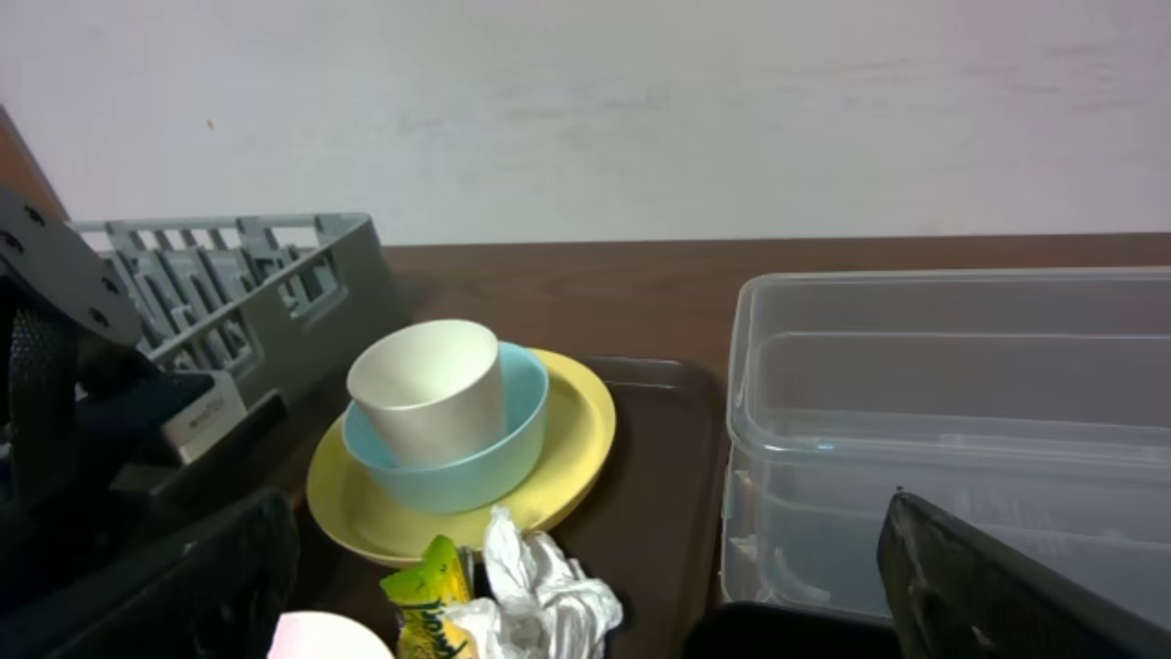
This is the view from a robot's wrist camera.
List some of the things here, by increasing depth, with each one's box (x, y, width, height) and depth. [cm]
- crumpled white plastic wrapper: [446, 505, 176, 154], 24.8 cm
- yellow green snack bag: [381, 536, 95, 123], 25.7 cm
- brown serving tray: [289, 357, 437, 302], 30.3 cm
- light blue bowl: [342, 342, 207, 172], 30.7 cm
- clear plastic bin: [723, 269, 448, 359], 30.8 cm
- white cup: [348, 320, 157, 147], 32.3 cm
- yellow plate: [307, 350, 310, 217], 33.6 cm
- gray dish rack: [73, 212, 335, 196], 41.0 cm

